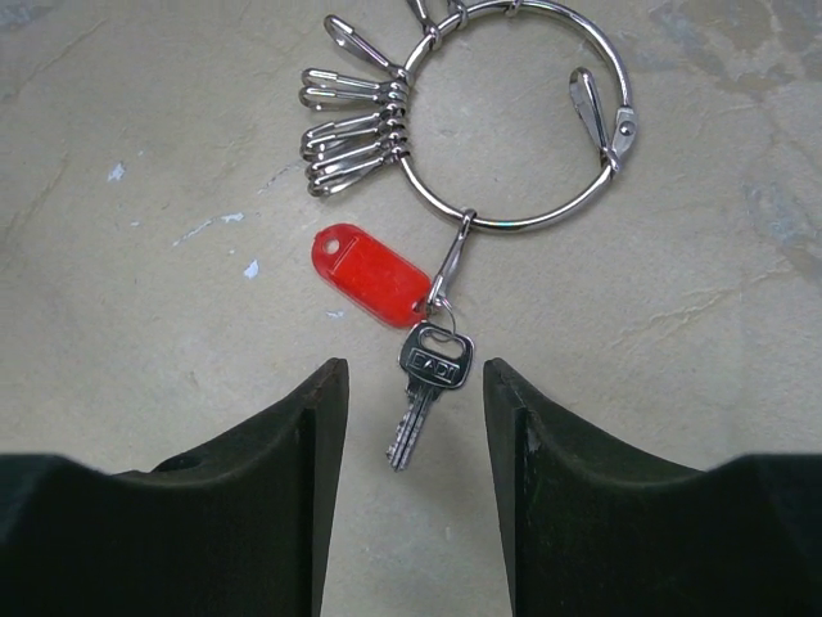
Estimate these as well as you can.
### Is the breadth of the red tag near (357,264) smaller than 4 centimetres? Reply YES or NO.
YES

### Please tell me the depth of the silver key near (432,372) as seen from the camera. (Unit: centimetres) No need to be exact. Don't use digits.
Eighteen centimetres

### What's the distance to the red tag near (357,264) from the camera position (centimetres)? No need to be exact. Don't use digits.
Eighteen centimetres

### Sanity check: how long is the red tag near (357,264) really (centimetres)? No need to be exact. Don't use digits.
Four centimetres

